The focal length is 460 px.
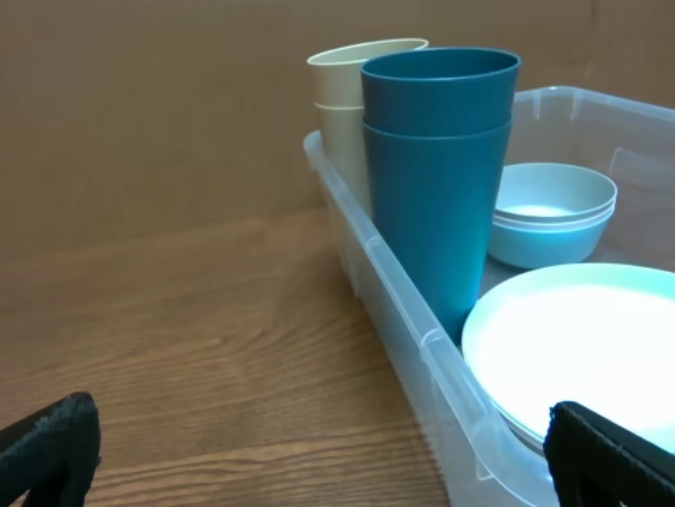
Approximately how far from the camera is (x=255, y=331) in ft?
1.319

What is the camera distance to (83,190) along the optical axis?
0.578 m

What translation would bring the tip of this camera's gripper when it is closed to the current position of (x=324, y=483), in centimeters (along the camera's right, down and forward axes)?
(-0.5, 10.1, 17.2)

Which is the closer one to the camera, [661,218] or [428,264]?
[428,264]

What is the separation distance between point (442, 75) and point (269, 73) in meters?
0.287

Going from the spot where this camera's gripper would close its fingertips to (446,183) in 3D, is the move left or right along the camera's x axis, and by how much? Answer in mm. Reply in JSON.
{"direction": "right", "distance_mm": 65}

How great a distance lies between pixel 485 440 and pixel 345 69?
251mm

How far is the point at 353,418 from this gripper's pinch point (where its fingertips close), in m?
0.224

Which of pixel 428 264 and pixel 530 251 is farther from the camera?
pixel 530 251

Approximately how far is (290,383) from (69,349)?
0.733ft

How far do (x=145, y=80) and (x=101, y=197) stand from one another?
0.165 m

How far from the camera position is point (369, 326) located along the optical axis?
388 millimetres

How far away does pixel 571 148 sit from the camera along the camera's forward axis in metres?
0.467

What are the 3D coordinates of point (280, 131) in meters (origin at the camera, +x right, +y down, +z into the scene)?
(-0.071, -0.151, 0.567)

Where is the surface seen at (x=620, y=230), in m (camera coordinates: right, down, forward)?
(0.264, -0.022, 0.429)

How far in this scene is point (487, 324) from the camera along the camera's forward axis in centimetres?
32.3

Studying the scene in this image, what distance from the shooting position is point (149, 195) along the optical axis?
0.590 metres

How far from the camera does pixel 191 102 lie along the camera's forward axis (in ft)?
1.767

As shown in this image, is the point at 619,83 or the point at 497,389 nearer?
the point at 497,389

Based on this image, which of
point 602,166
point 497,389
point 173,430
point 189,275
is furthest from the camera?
point 189,275

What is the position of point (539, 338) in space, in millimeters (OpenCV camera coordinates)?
(140, 59, 319)

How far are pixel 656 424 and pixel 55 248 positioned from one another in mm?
674

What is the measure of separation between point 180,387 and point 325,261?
0.666 feet

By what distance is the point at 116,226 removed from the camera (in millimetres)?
606

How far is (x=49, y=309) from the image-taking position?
0.480 meters

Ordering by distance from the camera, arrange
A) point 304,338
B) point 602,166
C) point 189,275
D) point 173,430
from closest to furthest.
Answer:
point 173,430
point 304,338
point 602,166
point 189,275

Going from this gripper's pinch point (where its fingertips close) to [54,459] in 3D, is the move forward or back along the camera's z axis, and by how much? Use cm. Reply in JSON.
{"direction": "back", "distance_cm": 1.7}
